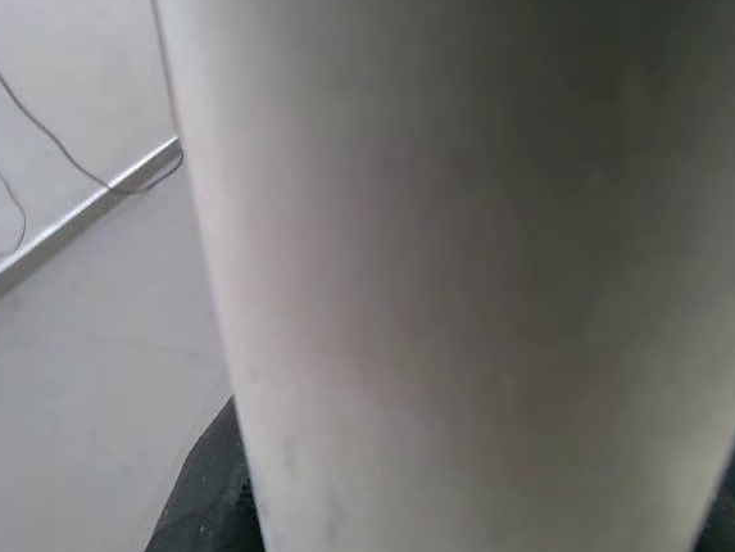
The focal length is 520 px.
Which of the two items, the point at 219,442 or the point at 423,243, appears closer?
the point at 423,243

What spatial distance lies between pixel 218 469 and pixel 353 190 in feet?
0.141

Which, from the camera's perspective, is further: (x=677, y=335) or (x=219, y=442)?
(x=219, y=442)

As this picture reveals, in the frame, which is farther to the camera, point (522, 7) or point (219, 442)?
point (219, 442)

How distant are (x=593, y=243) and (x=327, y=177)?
25 millimetres

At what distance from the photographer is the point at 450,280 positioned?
48 millimetres

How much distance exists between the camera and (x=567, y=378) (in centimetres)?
5.1

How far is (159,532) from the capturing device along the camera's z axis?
0.207 ft

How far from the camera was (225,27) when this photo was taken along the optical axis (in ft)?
0.155

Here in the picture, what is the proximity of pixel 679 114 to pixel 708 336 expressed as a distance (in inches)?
0.91

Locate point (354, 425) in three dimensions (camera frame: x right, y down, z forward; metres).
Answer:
(-0.001, 0.016, 0.056)

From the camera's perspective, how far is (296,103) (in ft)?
0.153

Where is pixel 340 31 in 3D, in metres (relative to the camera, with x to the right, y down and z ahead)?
(-0.002, -0.021, 0.044)

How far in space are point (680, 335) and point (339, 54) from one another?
1.65 inches

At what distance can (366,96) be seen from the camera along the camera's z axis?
0.147 feet

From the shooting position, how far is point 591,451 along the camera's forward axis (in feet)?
0.177

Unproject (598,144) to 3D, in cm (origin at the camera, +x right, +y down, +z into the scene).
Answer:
(1.9, -1.1, 4.3)

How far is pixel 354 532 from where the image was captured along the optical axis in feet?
0.200

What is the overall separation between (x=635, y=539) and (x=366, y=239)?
1.84 inches

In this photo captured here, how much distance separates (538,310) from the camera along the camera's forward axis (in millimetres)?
48
